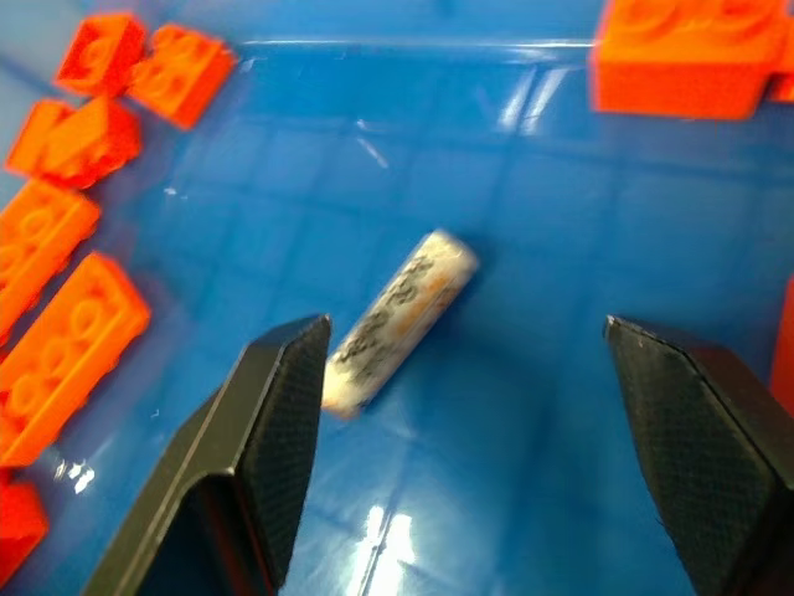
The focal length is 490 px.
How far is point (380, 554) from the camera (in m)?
0.111
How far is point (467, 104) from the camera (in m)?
0.138
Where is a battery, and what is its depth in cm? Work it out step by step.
Position in the image: (400, 319)
Opposite edges: (369, 307), (417, 345)
Apparent span = √((417 - 369)² + (345 - 307)²) = 61 px
True span ≈ 1.4 cm
Depth = focal length × true span / apparent span = 490 × 1.4 / 61 = 11.2 cm
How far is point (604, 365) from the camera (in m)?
0.103
